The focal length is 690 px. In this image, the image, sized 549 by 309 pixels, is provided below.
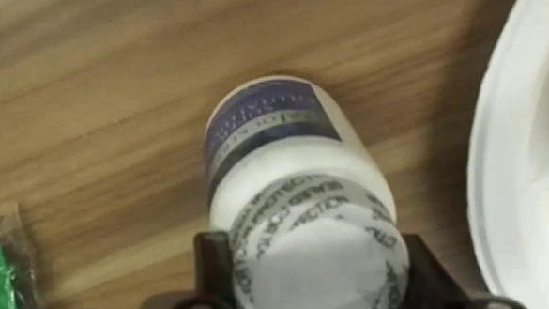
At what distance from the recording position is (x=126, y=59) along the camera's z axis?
0.221m

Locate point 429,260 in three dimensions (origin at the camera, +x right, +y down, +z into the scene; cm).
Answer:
(3.3, 2.3, 15.3)

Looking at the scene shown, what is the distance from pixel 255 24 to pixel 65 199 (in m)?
0.090

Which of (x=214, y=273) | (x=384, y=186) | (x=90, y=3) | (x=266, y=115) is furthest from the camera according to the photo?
(x=90, y=3)

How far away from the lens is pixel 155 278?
0.828ft

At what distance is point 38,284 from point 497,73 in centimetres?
16.9

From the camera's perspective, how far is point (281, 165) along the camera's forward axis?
16.2 cm

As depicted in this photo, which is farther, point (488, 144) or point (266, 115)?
point (488, 144)

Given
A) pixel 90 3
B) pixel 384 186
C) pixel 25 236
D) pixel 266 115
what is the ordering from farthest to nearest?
pixel 25 236
pixel 90 3
pixel 266 115
pixel 384 186

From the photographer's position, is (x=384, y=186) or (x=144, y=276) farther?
(x=144, y=276)

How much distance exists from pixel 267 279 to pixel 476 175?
0.343 feet

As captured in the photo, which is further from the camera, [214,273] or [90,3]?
[90,3]

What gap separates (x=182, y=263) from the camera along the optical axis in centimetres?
25.1

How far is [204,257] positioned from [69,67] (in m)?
0.101

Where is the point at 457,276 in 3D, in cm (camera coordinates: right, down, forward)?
(6.8, 4.6, 26.8)

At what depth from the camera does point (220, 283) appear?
0.451 feet

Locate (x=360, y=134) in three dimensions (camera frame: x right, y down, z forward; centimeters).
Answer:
(2.9, -0.7, 24.1)

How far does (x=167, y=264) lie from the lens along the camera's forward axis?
0.823 feet

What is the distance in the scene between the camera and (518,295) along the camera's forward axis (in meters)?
0.251

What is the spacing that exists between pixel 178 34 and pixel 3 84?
60 millimetres

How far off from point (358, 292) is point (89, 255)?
0.127 meters

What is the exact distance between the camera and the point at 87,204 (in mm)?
238

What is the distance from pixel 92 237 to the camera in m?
0.243
